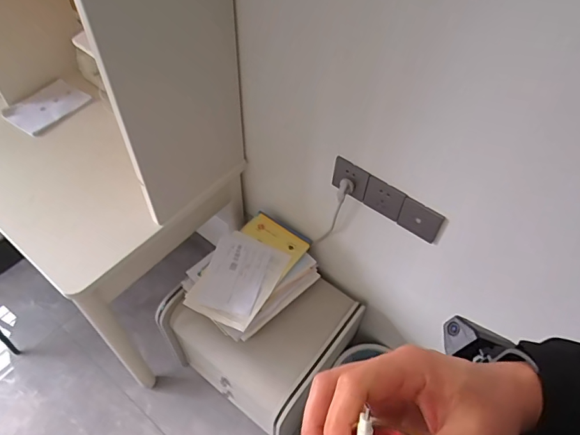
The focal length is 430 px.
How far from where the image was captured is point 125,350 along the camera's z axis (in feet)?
3.89

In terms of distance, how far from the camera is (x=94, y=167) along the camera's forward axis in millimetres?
1057

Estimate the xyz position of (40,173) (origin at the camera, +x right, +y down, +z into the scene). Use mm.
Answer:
(-622, -111, 1068)

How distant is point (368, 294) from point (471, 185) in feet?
1.66

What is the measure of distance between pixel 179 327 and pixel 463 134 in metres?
0.87

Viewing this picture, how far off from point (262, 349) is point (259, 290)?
0.19 metres

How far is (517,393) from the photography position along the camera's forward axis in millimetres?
285

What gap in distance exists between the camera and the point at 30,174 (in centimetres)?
106.9

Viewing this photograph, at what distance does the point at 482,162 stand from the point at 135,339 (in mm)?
1301

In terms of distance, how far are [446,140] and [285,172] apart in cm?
45.9

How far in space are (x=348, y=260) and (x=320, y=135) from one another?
0.37 metres

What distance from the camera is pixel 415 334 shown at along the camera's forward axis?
1.13 metres

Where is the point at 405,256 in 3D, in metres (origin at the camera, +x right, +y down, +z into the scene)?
(0.261, 0.087, 0.966)

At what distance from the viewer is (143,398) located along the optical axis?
1.42 meters

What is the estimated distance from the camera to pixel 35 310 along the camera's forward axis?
5.294 ft

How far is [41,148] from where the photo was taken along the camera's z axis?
1.12 metres

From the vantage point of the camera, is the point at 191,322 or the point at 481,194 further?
the point at 191,322

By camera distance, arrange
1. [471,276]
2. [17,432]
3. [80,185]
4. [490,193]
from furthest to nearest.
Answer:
[17,432]
[80,185]
[471,276]
[490,193]

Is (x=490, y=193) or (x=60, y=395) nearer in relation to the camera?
(x=490, y=193)

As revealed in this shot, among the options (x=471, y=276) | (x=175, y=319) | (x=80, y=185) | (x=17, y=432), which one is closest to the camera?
(x=471, y=276)

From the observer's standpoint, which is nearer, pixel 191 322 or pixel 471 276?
pixel 471 276

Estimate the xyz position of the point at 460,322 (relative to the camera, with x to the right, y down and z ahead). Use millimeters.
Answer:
(146, 90, 366)

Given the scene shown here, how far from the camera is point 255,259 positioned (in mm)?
1119
